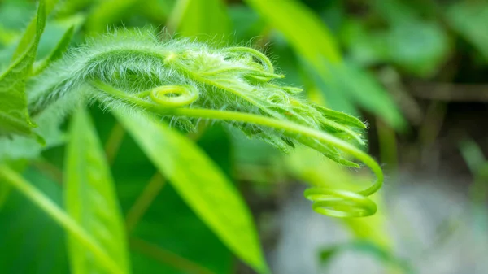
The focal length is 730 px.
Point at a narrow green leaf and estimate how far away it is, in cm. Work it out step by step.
Location: (55, 51)
Opposite edges: (35, 74), (74, 27)
Size in the image = √((74 - 35)² + (74 - 27)²) = 61 px
True size ≈ 1.2 cm
Depth = focal length × true size / size in the image = 730 × 1.2 / 61 = 14.4 cm
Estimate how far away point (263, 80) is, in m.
0.119
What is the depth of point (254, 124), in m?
0.116
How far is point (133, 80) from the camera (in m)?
0.125
